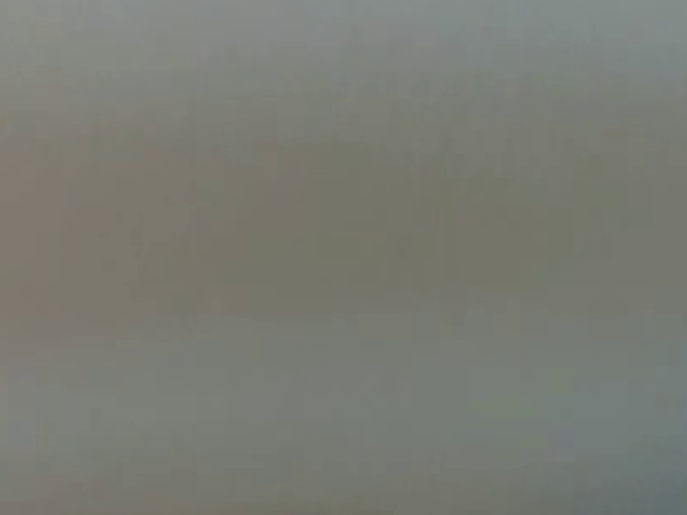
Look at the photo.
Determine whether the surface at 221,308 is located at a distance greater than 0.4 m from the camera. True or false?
False.
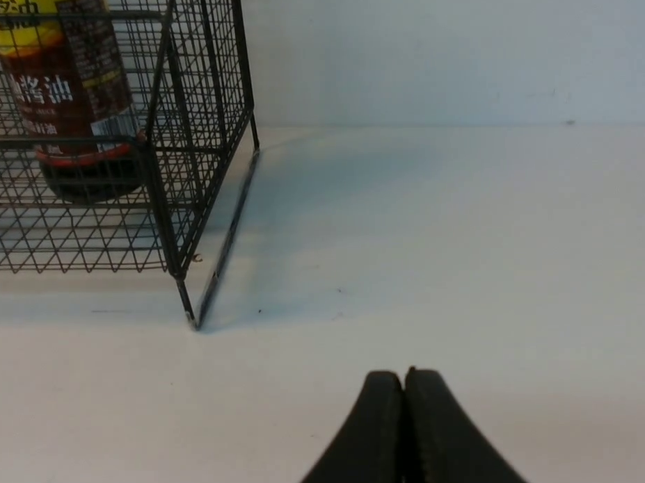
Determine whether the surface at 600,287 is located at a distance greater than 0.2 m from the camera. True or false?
True.
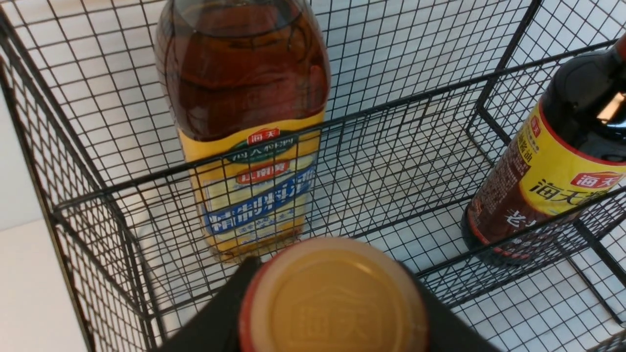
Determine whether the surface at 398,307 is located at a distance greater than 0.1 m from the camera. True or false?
False.
